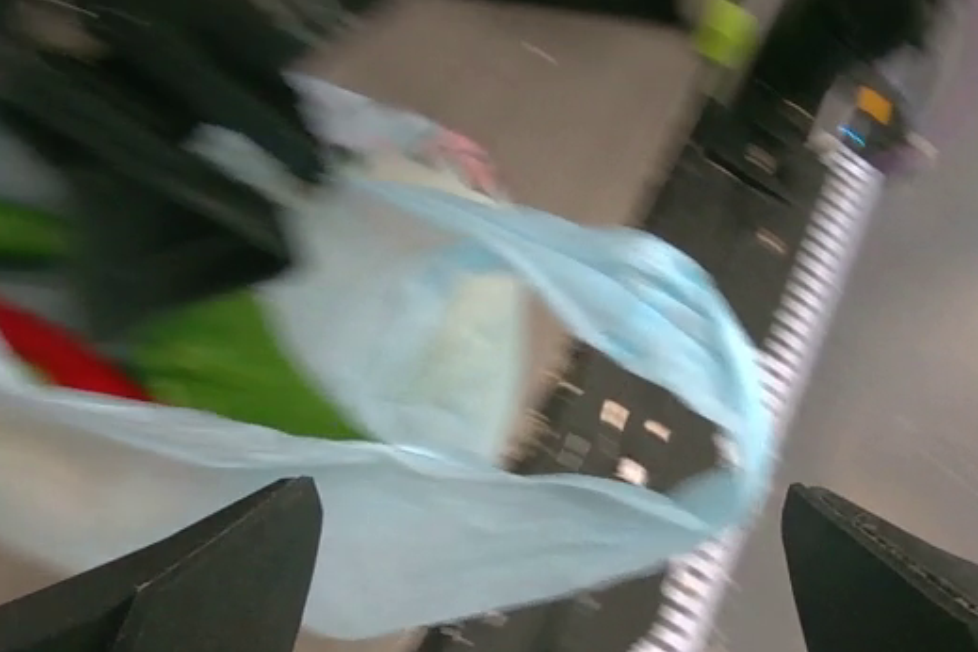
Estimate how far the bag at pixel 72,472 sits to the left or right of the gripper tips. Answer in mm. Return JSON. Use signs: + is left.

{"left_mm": 198}

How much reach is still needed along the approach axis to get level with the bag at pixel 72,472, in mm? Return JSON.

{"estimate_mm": 107}

